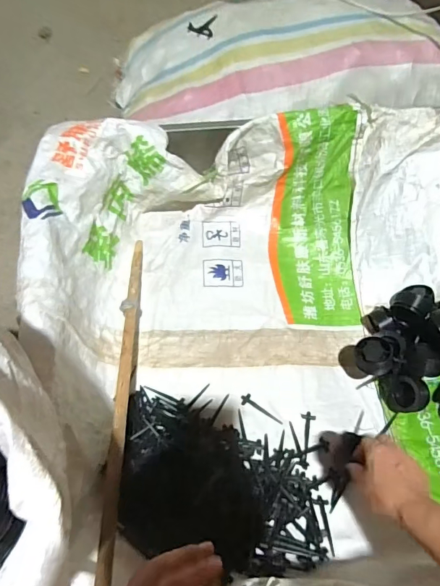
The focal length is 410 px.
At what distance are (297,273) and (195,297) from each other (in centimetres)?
22.4

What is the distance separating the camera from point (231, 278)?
0.844 m

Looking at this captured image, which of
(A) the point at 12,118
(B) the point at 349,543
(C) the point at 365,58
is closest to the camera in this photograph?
(B) the point at 349,543

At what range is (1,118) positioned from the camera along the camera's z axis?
3.965 feet

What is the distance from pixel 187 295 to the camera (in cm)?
81.6

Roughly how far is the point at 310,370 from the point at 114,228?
46.9cm

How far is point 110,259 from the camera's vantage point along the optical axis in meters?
0.821

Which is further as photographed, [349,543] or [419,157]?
[419,157]

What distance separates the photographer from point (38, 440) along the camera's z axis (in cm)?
29.0

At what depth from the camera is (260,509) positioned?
58.6cm

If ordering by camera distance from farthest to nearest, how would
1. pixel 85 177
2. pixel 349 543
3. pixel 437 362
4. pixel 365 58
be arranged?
1. pixel 365 58
2. pixel 85 177
3. pixel 437 362
4. pixel 349 543

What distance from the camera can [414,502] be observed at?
0.427 m

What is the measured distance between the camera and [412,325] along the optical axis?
72.1 cm

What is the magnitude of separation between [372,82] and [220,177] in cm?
44.2

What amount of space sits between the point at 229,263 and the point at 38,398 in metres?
0.574

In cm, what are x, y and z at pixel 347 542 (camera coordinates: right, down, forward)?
(17.6, 34.5, 57.4)

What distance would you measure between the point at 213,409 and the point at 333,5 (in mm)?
980

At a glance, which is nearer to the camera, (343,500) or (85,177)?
(343,500)

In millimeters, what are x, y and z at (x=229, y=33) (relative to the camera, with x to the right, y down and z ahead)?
(23, -617, 985)

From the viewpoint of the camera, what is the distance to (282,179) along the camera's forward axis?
87.6cm

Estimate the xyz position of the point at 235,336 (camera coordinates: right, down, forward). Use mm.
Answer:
(29, 81, 776)

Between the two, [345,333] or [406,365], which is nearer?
[406,365]

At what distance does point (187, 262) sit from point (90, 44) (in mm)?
959
